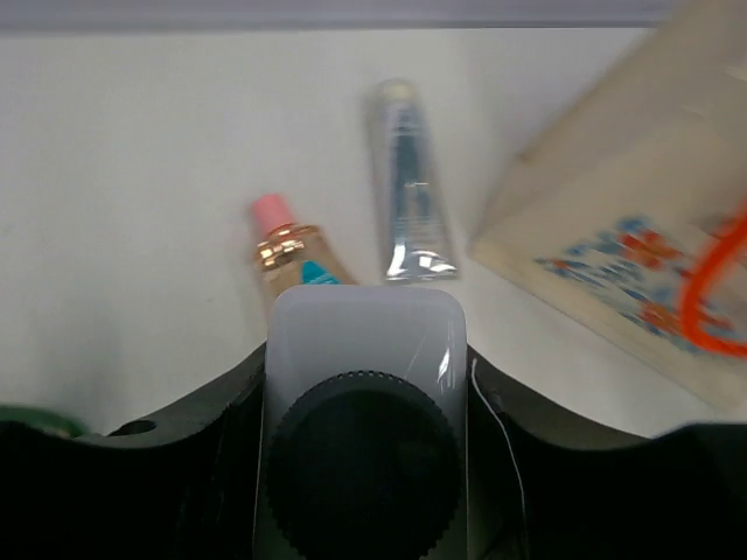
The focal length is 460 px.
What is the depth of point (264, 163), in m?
0.44
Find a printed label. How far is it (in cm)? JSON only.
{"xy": [312, 273], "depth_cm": 36.5}
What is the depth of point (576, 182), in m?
0.34
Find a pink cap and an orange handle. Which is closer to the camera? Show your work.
Pink cap: pixel (271, 212), depth ~ 38.6 cm
Orange handle: pixel (727, 250), depth ~ 29.5 cm
Compare the depths: 29.5 < 38.6
Answer: orange handle
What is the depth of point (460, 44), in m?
0.56
